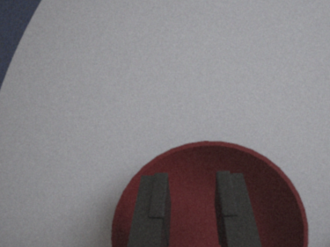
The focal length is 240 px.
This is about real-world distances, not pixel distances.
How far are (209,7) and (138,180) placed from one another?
0.617 ft

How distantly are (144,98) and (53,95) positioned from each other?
0.299ft

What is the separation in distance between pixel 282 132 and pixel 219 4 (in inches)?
5.95

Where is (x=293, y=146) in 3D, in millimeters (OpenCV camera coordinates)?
(93, 17, 159)

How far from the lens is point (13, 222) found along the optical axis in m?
0.17

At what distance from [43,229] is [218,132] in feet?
0.51

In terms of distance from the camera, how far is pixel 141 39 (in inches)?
8.75

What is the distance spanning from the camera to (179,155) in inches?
5.82

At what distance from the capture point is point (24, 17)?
4.810 feet

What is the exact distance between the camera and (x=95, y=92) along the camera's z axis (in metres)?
0.20

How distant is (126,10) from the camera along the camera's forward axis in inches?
9.67

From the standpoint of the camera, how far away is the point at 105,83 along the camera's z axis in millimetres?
207

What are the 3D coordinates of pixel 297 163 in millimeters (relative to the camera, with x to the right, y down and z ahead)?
(94, 28, 153)

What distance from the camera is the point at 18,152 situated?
194 millimetres
